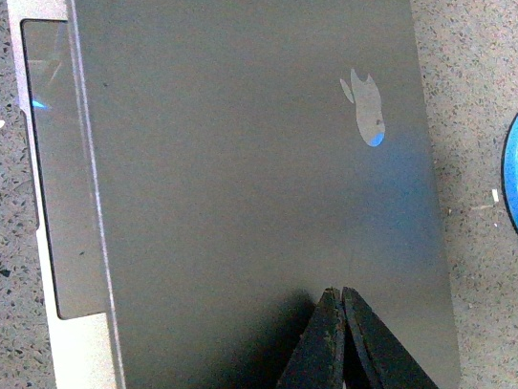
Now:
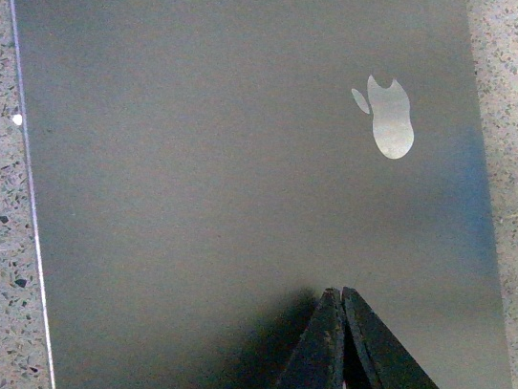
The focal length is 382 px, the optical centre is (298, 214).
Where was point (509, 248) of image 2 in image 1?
[458, 236]
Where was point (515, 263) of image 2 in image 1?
[463, 249]
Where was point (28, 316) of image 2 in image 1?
[12, 303]
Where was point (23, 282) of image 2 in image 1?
[7, 272]
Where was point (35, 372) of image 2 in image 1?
[20, 353]
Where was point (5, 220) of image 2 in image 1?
out of view
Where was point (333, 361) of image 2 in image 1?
on the gripper
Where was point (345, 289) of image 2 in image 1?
on the gripper
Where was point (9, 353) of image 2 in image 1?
out of view
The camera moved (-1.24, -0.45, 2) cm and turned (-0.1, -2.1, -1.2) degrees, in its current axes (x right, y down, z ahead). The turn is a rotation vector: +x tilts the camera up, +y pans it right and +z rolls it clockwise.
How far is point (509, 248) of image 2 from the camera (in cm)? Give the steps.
Same point in image 1: (458, 236)
Lens distortion: small
Without the rotation = (458, 236) rotated by (0.1, 2.1, 1.2) degrees = (474, 239)
Parallax in x = 474 - 509 = -35 px
Pixels from centre = 474 - 298 = 176 px
Depth = (focal length * move right - pixels from centre * move ahead) / parallax = (382 * (-1.24) - 176 * 2) / (-35) = (-473.68 - 352) / (-35) = -825.68 / (-35) = 23.6 cm
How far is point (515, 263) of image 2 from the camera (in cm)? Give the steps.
Same point in image 1: (463, 249)
Lens distortion: small
Without the rotation = (463, 249) rotated by (0.1, 2.1, 1.2) degrees = (479, 253)
Parallax in x = 479 - 515 = -36 px
Pixels from centre = 479 - 298 = 181 px
Depth = (focal length * move right - pixels from centre * move ahead) / parallax = (382 * (-1.24) - 181 * 2) / (-36) = (-473.68 - 362) / (-36) = -835.68 / (-36) = 23.2 cm
